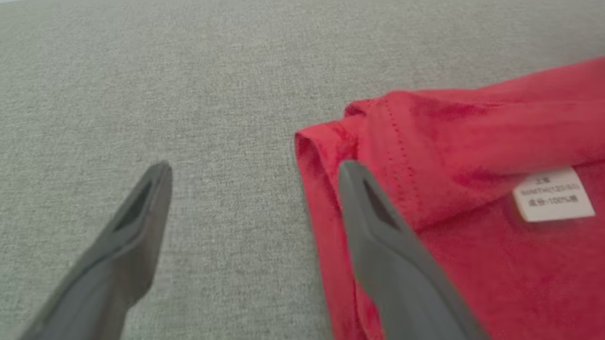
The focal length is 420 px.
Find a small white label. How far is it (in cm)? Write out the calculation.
Position in the image: (551, 197)
Endpoints: (548, 171), (556, 219)
Size in the image = √((556 - 548)² + (219 - 171)²) = 49 px
True size ≈ 1.9 cm
Depth = focal length · true size / size in the image = 420 · 1.9 / 49 = 16.3 cm
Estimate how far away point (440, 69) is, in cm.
23.4
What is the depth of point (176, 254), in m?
0.166
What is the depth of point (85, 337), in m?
0.066
